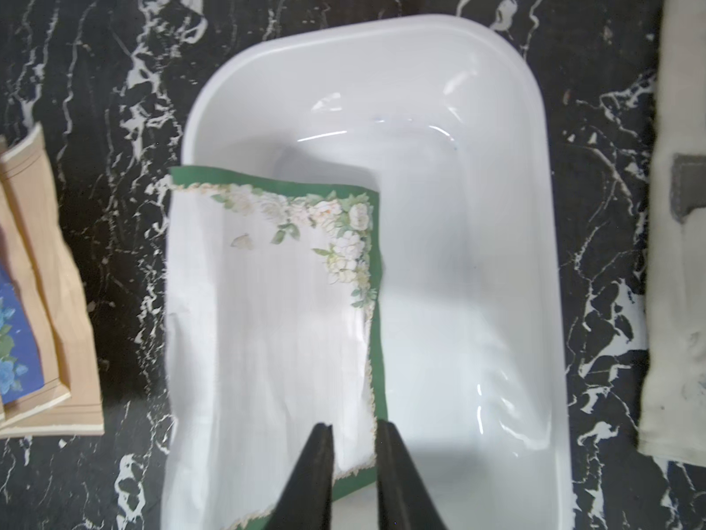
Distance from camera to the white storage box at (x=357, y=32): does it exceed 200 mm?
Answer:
No.
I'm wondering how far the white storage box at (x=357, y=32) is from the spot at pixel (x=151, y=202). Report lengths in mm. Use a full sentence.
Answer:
As the crow flies, the spot at pixel (x=151, y=202) to the white storage box at (x=357, y=32) is 181 mm.
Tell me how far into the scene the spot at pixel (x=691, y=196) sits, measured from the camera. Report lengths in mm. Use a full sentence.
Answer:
From where the picture was taken, the spot at pixel (x=691, y=196) is about 165 mm away.
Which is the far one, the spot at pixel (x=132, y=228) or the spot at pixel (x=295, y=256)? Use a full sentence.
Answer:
Checking the spot at pixel (x=132, y=228) against the spot at pixel (x=295, y=256), the farther from the camera turns out to be the spot at pixel (x=132, y=228).
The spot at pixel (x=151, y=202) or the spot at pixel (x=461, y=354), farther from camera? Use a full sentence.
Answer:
Checking the spot at pixel (x=151, y=202) against the spot at pixel (x=461, y=354), the farther from the camera turns out to be the spot at pixel (x=151, y=202).
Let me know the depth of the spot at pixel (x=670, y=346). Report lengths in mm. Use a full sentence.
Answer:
The spot at pixel (x=670, y=346) appears at a camera distance of 163 mm.
